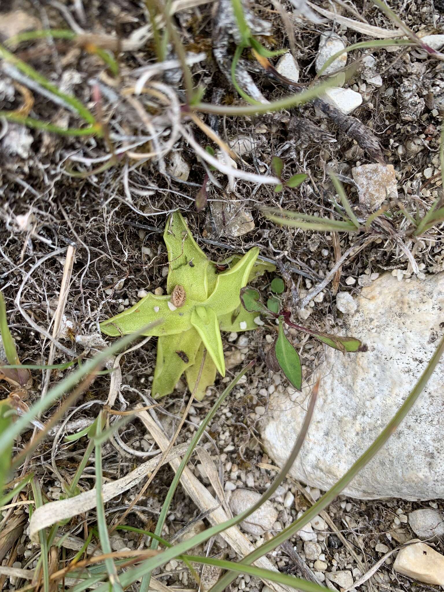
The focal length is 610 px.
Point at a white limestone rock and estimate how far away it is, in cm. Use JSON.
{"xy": [257, 516], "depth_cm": 21.1}
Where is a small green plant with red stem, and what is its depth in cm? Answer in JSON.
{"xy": [284, 346], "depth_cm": 20.4}
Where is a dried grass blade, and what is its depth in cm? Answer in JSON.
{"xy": [90, 496], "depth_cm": 18.7}
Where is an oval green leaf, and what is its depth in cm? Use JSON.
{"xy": [288, 358], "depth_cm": 20.3}
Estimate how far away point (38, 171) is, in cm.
17.6
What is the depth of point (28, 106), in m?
0.164
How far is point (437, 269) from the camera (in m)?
0.201
